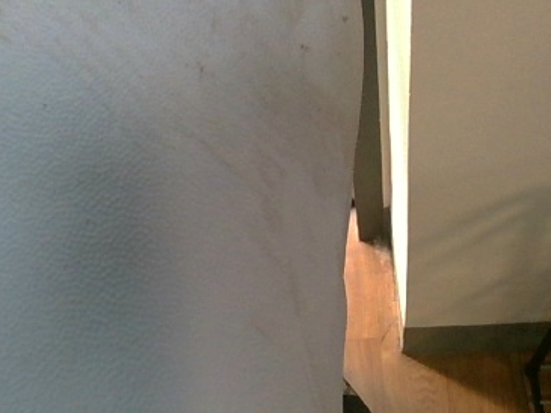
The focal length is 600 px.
What's the depth of pixel [71, 68] in this frame? Report lengths in meters. Round it. Just the number.
0.07
How far into the scene is pixel [331, 240], counting from the camera? Report lengths in meters. Round it. Just the number.
0.08
If you stretched a string from pixel [415, 409] straight to pixel [305, 207], how long would it be? Report lengths in meters. Round it. Just the number.
0.80
